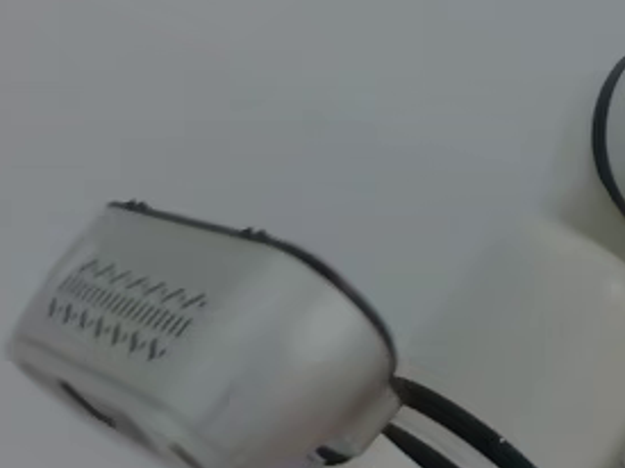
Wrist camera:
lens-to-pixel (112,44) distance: 71.7 centimeters
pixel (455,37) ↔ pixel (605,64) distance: 7.8 centimeters
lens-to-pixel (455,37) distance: 71.1 centimeters
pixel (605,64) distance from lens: 71.0 centimeters
